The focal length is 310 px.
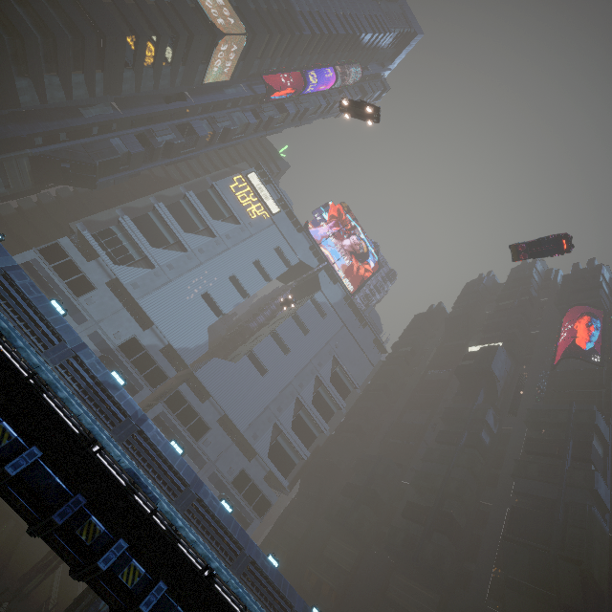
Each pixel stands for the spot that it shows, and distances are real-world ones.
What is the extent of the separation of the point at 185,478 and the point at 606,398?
49.7 metres

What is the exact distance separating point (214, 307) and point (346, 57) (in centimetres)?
6865

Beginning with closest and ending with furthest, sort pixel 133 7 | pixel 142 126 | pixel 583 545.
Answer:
pixel 583 545 < pixel 133 7 < pixel 142 126

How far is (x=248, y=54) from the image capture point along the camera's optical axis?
51.1 m

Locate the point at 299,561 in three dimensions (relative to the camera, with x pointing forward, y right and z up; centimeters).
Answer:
(4600, -93, -3845)

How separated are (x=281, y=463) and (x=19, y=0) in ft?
215

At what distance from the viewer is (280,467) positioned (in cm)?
5097

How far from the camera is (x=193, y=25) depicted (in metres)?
41.6

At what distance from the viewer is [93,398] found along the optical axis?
18.5 m

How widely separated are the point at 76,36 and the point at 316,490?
229ft

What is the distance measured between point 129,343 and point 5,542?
23.2 meters

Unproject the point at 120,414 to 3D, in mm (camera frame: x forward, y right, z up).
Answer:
(19062, -11586, -6761)

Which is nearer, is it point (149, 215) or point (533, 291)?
point (149, 215)

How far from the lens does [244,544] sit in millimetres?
21281

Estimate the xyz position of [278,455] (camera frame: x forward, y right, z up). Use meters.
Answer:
(51.28, -4.57, -25.08)

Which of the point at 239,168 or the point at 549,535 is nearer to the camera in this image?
the point at 549,535

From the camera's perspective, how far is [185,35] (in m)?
40.4

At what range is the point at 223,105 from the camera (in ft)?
179

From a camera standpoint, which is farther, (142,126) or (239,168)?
(239,168)

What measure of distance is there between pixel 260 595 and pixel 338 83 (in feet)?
311

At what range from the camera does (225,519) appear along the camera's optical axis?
69.1ft

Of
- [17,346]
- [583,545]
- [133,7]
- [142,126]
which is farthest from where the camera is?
[142,126]

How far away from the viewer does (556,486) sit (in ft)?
103
